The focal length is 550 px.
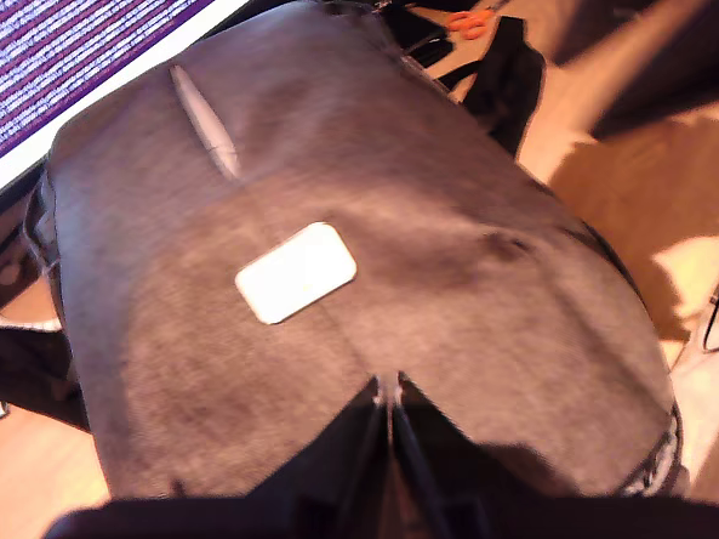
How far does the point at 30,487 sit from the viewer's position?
437 mm

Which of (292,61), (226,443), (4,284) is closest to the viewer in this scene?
(226,443)

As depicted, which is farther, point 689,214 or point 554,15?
point 554,15

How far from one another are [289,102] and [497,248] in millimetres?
152

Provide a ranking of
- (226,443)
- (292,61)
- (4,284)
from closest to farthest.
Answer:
(226,443)
(292,61)
(4,284)

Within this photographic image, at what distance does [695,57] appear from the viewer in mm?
151

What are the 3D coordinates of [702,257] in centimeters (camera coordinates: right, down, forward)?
(25.5, -0.9, 40.4)

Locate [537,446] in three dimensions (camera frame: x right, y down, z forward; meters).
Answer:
(0.078, 0.077, 0.239)

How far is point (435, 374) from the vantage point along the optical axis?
0.766ft

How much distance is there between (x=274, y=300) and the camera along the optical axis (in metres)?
0.25

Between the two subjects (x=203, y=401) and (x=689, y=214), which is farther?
(x=689, y=214)

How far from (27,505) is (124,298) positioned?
28.0cm

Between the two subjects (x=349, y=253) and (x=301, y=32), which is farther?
(x=301, y=32)

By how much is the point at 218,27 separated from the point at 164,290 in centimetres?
38.3

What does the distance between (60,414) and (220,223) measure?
291 mm

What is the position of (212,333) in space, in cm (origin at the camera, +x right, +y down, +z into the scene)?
(-6.5, 2.8, 24.3)

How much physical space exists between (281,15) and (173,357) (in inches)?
10.86

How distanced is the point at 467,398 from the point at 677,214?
0.988 ft

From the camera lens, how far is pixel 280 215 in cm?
26.2

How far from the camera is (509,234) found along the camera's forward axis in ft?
0.84

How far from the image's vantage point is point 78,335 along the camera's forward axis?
0.873 ft

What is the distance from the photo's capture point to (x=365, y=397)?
4.56 inches

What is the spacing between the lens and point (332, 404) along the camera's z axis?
9.02 inches
